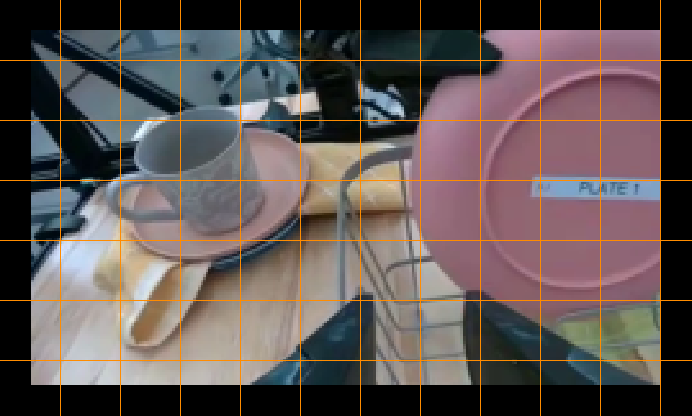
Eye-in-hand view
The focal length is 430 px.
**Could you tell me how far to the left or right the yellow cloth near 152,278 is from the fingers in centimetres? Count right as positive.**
-21.3

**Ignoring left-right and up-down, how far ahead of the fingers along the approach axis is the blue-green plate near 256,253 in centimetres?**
30.1

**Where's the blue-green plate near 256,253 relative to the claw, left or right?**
left

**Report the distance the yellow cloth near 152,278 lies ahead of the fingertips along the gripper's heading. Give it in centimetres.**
25.3

